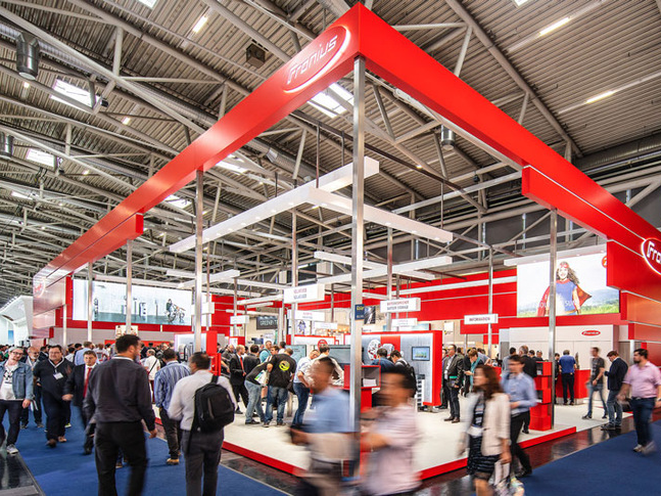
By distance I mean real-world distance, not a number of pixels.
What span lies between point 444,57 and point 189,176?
4.86 m

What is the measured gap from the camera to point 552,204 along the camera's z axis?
22.2ft

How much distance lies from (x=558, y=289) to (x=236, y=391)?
415 inches

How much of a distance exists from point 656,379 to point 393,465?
504 cm

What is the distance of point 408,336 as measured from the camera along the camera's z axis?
35.6 ft

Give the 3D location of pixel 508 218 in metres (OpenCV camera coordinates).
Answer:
(5.42, -0.90, 14.71)

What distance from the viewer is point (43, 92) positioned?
9528 mm

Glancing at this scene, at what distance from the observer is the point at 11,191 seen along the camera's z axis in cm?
1493

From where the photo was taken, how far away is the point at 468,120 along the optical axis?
509cm

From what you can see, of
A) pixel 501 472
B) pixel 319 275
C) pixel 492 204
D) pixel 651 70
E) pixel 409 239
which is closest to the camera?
pixel 501 472

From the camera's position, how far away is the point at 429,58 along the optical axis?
4617 mm

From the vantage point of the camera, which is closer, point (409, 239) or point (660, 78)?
point (660, 78)

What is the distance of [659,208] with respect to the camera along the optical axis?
12163mm

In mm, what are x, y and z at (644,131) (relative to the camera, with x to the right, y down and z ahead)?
(7185, -2668, 11069)

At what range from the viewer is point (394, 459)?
246 centimetres

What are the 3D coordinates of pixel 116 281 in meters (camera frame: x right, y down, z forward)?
(-7.99, 1.26, 17.94)

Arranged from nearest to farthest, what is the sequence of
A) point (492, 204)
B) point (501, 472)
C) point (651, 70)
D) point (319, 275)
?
1. point (501, 472)
2. point (651, 70)
3. point (492, 204)
4. point (319, 275)

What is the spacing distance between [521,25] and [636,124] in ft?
16.7

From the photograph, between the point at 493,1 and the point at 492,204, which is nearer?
the point at 493,1

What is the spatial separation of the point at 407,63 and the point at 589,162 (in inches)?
382

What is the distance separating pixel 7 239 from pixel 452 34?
69.2 feet

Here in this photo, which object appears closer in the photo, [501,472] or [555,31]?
[501,472]

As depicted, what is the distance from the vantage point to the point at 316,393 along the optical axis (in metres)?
2.65
